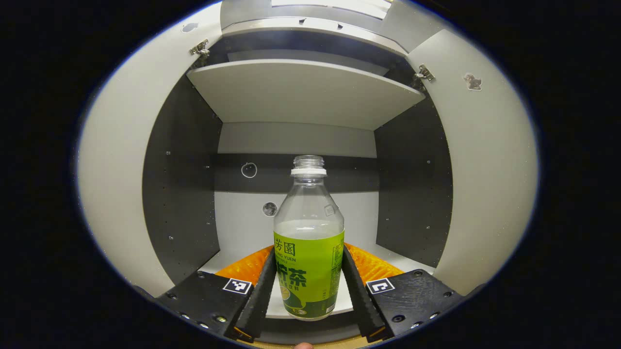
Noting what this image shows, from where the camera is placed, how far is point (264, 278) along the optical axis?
0.264ft

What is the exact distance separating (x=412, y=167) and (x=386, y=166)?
0.103 m

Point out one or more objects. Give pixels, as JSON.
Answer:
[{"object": "clear bottle", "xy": [309, 243]}]

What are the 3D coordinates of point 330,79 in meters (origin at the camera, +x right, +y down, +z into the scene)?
(0.037, -0.200, 0.228)

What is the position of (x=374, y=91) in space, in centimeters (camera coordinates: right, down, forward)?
(13.0, -19.6, 25.1)

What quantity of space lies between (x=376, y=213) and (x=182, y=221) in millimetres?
481

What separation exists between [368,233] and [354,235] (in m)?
0.049

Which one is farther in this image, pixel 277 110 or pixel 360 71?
pixel 277 110

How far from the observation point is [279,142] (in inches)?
15.17

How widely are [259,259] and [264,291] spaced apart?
0.039 meters

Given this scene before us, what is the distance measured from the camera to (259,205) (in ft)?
1.185

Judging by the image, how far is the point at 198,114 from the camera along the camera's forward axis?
0.765ft

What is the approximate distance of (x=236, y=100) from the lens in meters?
0.274

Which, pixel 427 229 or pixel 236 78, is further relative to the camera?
pixel 427 229

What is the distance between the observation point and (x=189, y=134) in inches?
8.54

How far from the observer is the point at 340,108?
0.330 meters

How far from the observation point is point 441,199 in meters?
0.205

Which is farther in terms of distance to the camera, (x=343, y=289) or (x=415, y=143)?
(x=415, y=143)
